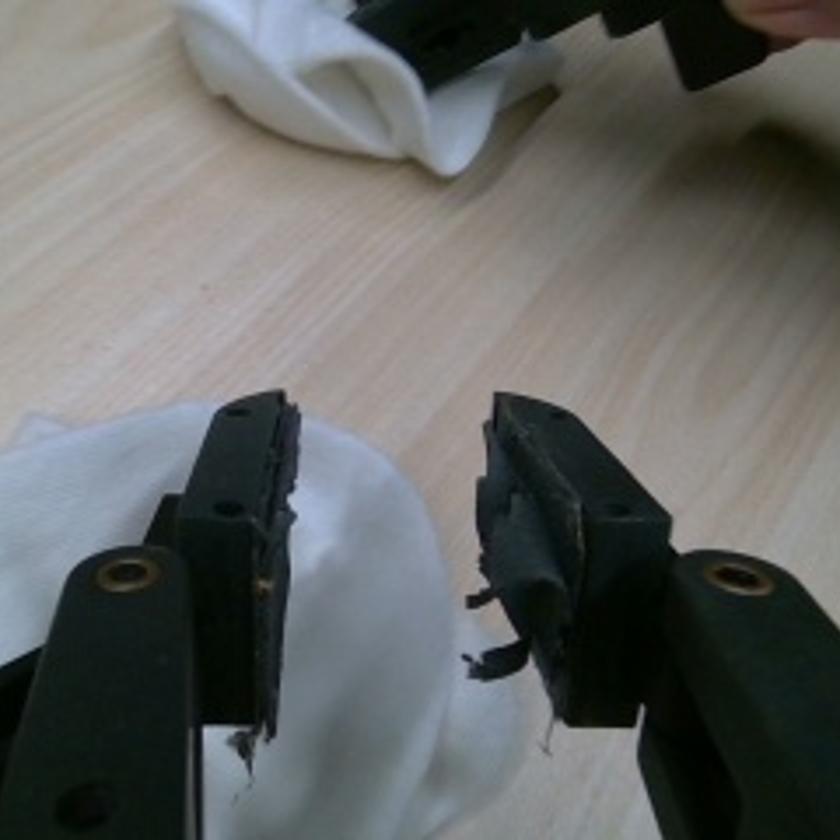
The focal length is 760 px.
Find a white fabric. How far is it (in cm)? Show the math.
Pixel: (316, 82)
Endpoints: (187, 45), (495, 109)
Apparent span = √((495 - 187)² + (109 - 45)²) = 315 px
True span ≈ 7.9 cm
Depth = focal length · true span / apparent span = 760 · 7.9 / 315 = 19.1 cm
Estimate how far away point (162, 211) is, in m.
0.175
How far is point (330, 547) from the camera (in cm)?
12.4
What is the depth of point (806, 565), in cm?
14.8
